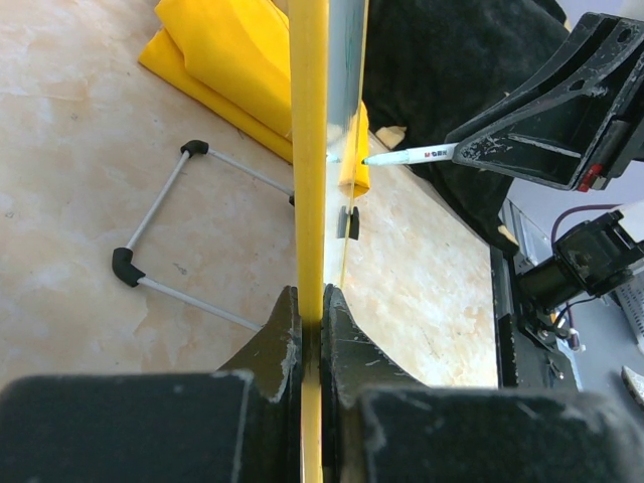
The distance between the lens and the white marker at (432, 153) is 28.2 centimeters.
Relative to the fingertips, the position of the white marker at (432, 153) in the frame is higher.
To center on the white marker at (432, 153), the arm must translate right.
